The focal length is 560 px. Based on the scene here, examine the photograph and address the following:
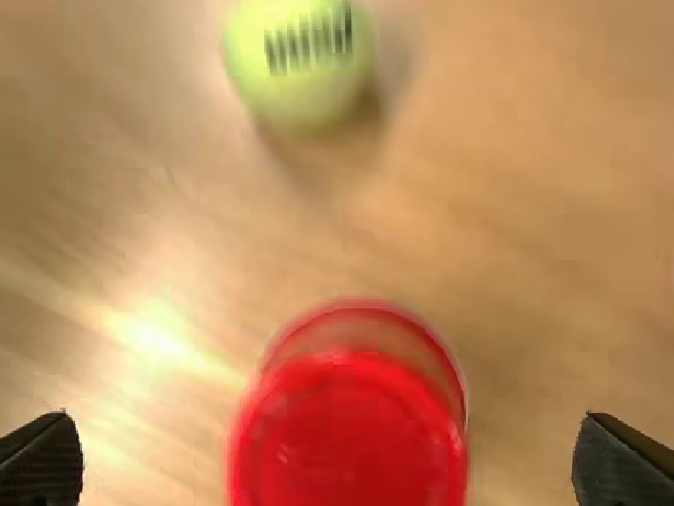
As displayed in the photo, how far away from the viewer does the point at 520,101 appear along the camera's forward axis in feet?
0.851

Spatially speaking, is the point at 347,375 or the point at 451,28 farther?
the point at 451,28

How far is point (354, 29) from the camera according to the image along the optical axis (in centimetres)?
21.5

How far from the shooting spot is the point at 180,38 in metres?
0.275

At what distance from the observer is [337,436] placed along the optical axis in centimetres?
13.6

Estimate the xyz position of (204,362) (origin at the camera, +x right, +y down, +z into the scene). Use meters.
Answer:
(-0.061, 0.050, 0.256)

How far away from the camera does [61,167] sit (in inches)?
10.70

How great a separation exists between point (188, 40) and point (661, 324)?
25.7cm

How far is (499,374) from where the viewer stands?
0.811ft

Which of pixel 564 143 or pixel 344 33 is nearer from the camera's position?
pixel 344 33

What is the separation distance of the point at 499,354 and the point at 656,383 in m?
0.067

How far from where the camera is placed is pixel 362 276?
256 millimetres

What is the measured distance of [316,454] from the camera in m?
0.136

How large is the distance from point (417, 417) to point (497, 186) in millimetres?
150

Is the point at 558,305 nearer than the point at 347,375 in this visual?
No

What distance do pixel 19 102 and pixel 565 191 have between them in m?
0.271

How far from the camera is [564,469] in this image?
0.241 meters

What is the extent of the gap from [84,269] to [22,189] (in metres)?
0.054

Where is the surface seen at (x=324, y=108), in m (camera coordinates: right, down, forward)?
(-0.006, -0.061, 0.235)

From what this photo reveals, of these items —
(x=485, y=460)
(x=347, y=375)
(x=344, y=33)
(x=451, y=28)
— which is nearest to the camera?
(x=347, y=375)

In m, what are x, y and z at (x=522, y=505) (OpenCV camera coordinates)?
(0.079, 0.108, 0.241)

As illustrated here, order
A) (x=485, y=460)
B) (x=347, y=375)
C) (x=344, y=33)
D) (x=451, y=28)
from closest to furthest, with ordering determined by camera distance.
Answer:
1. (x=347, y=375)
2. (x=344, y=33)
3. (x=485, y=460)
4. (x=451, y=28)

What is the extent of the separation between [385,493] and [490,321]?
0.431 ft
